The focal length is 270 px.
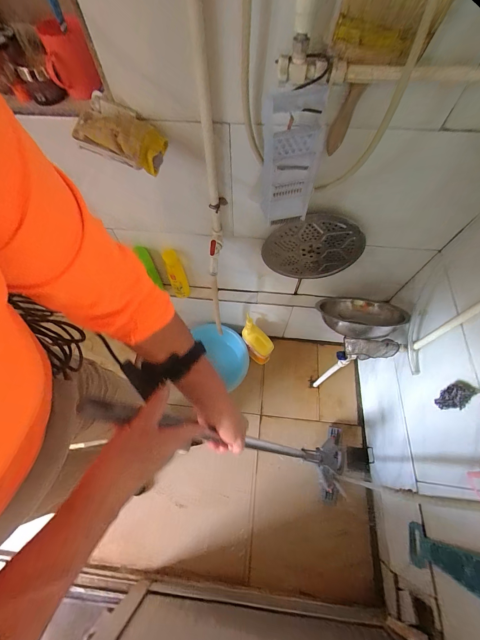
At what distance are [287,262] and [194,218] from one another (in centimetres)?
30.2

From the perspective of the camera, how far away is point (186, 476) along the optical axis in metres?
1.037

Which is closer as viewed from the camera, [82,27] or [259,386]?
[82,27]

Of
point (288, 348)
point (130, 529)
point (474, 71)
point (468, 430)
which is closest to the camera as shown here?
point (474, 71)

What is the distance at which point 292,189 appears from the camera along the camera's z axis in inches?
23.52

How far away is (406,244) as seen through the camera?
798mm

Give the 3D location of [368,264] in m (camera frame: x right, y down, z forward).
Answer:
(0.415, -0.175, 0.891)

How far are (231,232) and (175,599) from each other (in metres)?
1.128

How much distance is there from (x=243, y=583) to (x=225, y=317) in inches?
38.60

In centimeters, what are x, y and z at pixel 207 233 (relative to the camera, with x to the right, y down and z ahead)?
(-9.8, -25.2, 81.2)

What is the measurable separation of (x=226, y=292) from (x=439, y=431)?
0.820 metres

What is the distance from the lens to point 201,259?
35.67 inches

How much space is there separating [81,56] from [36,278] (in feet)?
1.766

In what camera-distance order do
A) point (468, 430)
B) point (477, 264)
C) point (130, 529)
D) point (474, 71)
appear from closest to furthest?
point (474, 71) < point (468, 430) < point (477, 264) < point (130, 529)

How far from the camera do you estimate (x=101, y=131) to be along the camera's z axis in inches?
20.29

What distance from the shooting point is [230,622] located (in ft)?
2.311

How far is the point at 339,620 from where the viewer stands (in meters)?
0.775

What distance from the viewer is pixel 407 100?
466mm

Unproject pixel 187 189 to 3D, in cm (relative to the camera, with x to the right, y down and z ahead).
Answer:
(-12.8, -30.9, 66.4)

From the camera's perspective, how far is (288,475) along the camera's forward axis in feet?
3.264

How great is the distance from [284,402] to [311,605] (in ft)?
2.206

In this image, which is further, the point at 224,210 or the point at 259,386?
the point at 259,386
